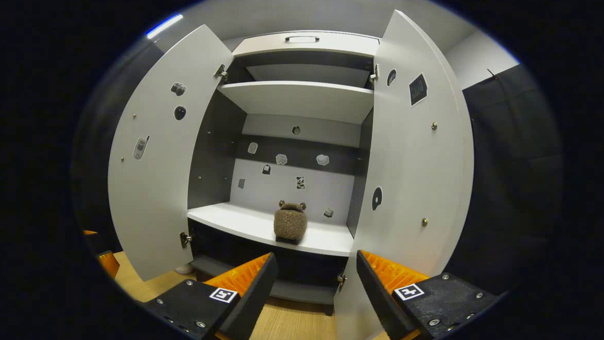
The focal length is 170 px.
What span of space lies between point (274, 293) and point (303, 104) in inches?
27.37

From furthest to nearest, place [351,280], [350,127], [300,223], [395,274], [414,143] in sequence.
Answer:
1. [350,127]
2. [300,223]
3. [351,280]
4. [414,143]
5. [395,274]

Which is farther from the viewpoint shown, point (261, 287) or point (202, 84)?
point (202, 84)

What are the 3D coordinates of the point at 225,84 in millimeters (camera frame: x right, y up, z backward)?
(-270, 333, -454)

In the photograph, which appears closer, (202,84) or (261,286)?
(261,286)

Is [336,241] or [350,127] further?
[350,127]

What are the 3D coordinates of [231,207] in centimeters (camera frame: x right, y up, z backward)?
(-27.9, -16.3, -59.8)

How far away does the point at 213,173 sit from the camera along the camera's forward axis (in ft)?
1.778

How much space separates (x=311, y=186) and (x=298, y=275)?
382 mm

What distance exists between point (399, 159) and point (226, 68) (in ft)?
1.983

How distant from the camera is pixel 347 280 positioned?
10.72 inches

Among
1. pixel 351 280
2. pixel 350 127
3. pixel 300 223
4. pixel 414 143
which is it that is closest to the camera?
pixel 414 143

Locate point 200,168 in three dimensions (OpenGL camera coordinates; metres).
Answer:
(-0.330, 0.009, -0.467)

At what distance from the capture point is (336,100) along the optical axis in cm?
47.8

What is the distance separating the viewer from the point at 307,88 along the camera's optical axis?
0.432 m

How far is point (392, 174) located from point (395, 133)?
0.070m

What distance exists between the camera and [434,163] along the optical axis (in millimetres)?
112

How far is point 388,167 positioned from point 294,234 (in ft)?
0.813

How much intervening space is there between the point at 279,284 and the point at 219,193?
0.439 metres

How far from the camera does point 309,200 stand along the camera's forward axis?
63.7 centimetres

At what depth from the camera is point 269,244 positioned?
1.161 feet

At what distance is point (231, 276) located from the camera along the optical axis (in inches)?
3.61

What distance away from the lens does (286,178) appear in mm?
656
